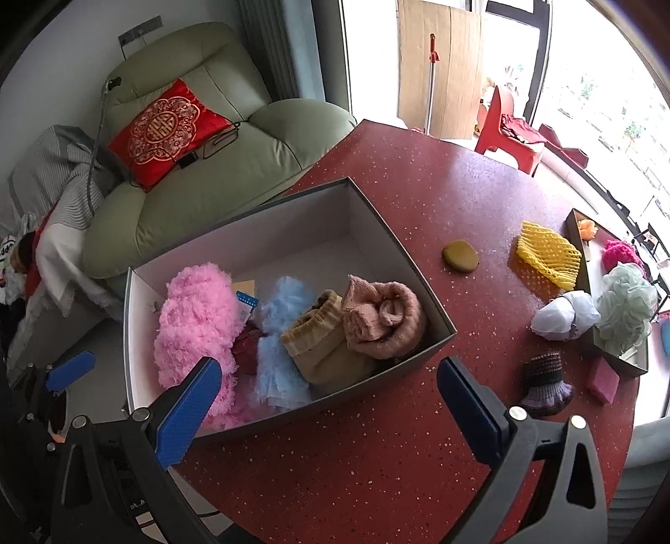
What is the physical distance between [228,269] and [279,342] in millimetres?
132

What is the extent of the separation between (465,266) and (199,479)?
1.356ft

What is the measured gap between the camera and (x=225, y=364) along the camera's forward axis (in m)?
0.213

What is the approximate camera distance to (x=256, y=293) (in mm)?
305

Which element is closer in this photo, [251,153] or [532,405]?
[532,405]

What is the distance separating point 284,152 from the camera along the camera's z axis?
0.632 meters

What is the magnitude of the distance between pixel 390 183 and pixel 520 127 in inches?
54.59

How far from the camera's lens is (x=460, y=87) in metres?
1.047

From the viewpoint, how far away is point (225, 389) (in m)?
0.214

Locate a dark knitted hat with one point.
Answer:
[545, 383]

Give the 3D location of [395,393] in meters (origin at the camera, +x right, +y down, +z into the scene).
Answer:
(0.069, 0.110, 0.241)

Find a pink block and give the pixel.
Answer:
(603, 380)

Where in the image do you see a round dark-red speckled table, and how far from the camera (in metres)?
(419, 201), 0.371 metres

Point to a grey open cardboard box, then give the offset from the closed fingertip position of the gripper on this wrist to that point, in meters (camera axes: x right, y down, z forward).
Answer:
(423,289), offset (0.073, -0.034, 0.063)

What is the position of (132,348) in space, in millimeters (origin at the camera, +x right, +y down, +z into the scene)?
(-191, 61, 193)

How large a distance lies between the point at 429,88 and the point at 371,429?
1209 millimetres

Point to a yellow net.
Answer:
(549, 256)

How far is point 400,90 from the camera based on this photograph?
3.497 ft

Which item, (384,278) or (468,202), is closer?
(384,278)

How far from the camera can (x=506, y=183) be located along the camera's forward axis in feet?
1.267

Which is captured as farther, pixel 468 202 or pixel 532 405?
pixel 468 202

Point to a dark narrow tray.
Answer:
(585, 268)

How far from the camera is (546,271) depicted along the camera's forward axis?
267 millimetres
